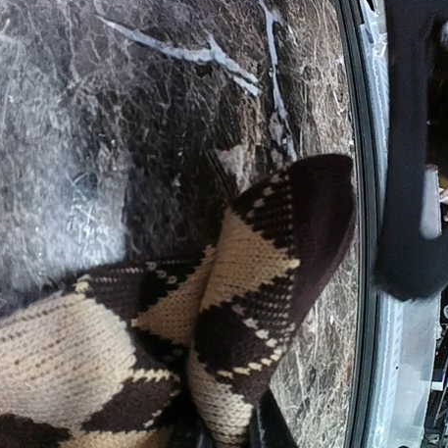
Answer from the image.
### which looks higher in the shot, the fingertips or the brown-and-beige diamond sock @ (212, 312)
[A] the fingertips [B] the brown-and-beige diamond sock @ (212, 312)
B

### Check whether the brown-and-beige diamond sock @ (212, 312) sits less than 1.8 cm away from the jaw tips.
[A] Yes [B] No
B

